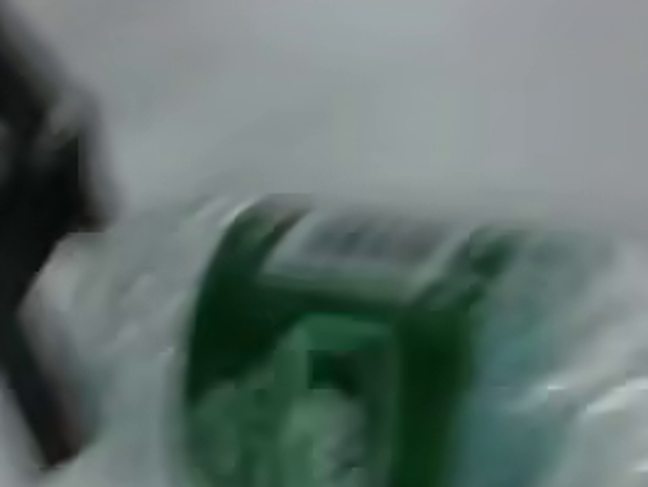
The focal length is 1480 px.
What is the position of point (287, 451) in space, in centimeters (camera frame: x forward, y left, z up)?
(26.2, 0.7, -3.7)

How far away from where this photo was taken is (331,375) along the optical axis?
0.257 m

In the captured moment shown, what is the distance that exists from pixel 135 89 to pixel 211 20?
0.026 metres

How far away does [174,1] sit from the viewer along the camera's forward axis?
38.5cm

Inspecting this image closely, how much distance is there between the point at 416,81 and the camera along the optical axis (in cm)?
34.8

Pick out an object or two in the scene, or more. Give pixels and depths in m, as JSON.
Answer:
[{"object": "bottle", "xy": [509, 412], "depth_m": 0.246}]

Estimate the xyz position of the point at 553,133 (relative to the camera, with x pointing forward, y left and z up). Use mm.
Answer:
(327, -50, 24)

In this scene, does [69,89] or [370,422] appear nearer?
[370,422]

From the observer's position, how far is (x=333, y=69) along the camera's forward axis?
0.357m

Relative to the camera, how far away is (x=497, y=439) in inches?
9.71

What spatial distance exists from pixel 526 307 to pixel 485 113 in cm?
9.4

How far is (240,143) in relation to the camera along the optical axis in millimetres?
356

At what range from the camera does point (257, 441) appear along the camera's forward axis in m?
0.264

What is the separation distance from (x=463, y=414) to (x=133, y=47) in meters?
0.172

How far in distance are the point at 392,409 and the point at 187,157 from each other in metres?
0.127

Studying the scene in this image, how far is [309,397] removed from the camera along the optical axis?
0.258m
